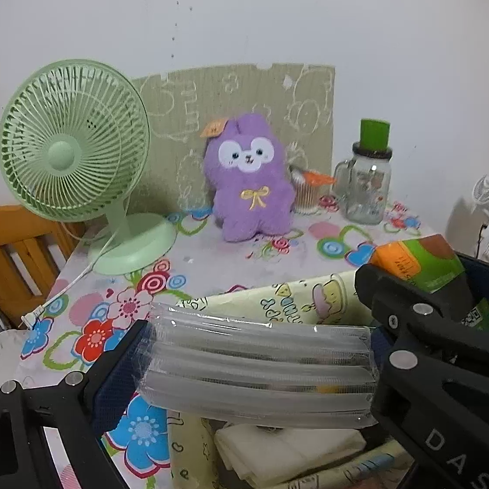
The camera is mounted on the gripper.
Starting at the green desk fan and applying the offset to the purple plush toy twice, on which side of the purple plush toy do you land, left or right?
right
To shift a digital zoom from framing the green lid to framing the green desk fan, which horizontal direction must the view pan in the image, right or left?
left
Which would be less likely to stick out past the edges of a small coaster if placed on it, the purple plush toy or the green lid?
the green lid
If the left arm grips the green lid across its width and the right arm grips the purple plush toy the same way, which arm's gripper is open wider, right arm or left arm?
right arm
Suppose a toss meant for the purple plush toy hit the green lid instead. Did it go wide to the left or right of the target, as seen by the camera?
right
